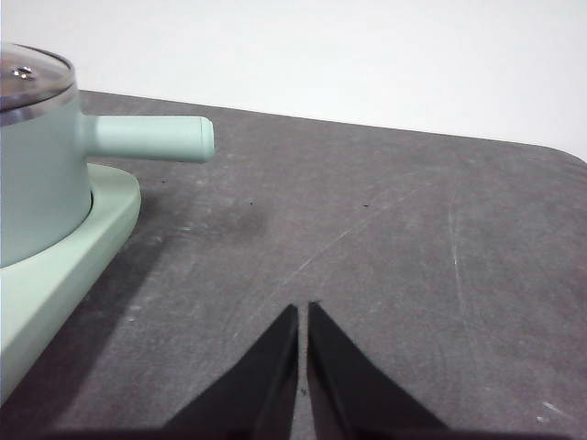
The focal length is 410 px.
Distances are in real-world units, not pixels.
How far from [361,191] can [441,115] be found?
293 millimetres

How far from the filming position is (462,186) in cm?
53.7

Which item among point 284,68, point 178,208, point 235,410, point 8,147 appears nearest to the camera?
point 235,410

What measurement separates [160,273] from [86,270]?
0.08m

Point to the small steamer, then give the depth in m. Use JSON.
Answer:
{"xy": [36, 174], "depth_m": 0.232}

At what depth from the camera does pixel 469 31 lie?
62.6 centimetres

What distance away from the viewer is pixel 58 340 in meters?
0.26

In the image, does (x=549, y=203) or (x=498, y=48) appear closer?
(x=549, y=203)

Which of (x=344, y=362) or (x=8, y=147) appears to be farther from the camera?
(x=8, y=147)

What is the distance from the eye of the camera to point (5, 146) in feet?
0.69

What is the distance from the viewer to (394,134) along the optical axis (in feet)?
2.27

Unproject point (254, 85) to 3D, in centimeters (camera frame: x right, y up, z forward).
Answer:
(-7.7, 22.2, 69.0)

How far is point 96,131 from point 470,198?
0.41 metres

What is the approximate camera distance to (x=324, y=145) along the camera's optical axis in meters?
0.61

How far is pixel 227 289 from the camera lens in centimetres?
32.1

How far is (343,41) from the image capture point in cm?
64.6

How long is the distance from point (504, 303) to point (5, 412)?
0.35 metres

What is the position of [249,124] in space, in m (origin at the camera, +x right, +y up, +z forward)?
(-0.082, 0.150, 0.654)
